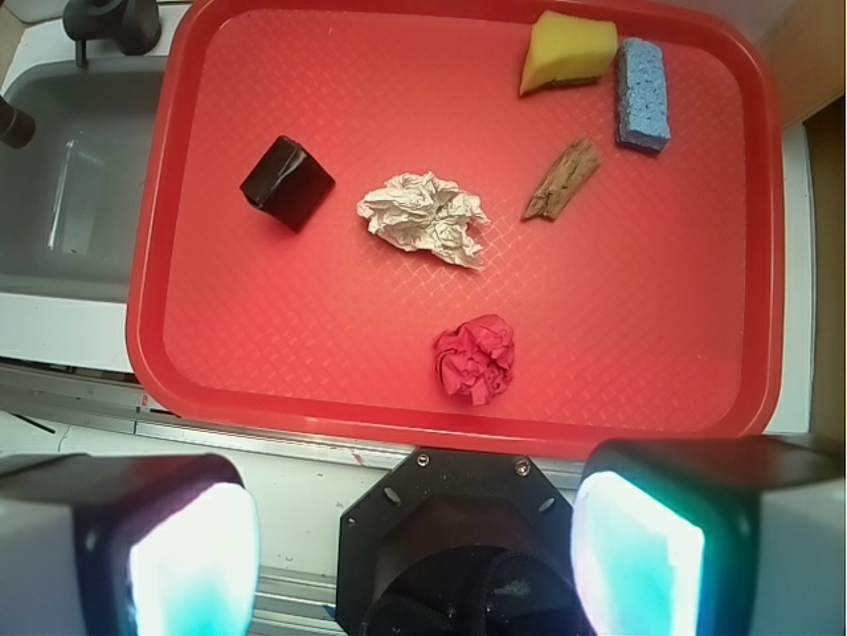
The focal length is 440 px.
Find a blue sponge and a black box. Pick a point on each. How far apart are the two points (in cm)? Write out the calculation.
Blue sponge: at (642, 96), depth: about 27.2 cm
Black box: at (287, 182), depth: about 24.5 cm
Difference across the image: about 23.2 cm
Depth difference = 27.2 - 24.5 = 2.7 cm
Distance = sqrt(difference across the image^2 + depth difference^2) = sqrt(23.2^2 + 2.7^2) = 23.4 cm
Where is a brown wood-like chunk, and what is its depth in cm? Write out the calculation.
Pixel: (561, 179)
Edge pixels: (532, 218), (593, 143)
Apparent size = sqrt((593 - 532)^2 + (218 - 143)^2) = 97 px
Physical size: about 6.3 cm
Depth = focal length * physical size / apparent size = 440 * 6.3 / 97 = 28.6 cm
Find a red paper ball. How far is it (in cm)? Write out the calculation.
Pixel: (474, 358)
Edge pixels: (471, 320), (480, 406)
Apparent size = sqrt((480 - 471)^2 + (406 - 320)^2) = 86 px
Physical size: about 5.2 cm
Depth = focal length * physical size / apparent size = 440 * 5.2 / 86 = 26.6 cm
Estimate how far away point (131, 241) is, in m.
0.297
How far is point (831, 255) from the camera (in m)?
0.273
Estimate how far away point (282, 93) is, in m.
0.300
